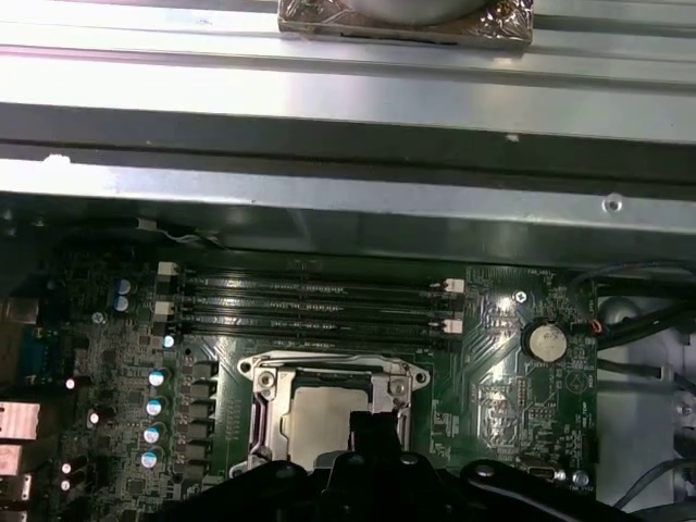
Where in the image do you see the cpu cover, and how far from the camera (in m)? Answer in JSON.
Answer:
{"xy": [266, 407], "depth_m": 0.225}

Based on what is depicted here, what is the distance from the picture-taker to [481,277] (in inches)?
9.29

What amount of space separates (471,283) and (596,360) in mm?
80

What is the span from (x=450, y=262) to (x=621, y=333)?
4.26 inches

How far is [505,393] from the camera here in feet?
0.757

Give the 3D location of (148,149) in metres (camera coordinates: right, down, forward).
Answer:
(-0.041, -0.024, 0.088)

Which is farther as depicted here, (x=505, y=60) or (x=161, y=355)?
(x=505, y=60)

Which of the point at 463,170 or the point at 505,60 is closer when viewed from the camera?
the point at 463,170

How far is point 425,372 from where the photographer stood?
0.754ft

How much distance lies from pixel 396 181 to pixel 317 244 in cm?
11.9

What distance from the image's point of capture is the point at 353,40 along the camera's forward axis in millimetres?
275

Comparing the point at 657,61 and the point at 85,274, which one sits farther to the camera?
the point at 657,61

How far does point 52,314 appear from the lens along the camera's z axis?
0.724 feet

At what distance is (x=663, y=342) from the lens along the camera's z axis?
250 mm

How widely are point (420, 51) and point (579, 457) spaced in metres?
0.256

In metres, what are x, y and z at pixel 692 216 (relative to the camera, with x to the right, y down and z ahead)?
(0.072, -0.010, 0.089)

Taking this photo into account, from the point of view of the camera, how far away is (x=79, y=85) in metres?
0.271

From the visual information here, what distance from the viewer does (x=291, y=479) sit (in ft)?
0.358
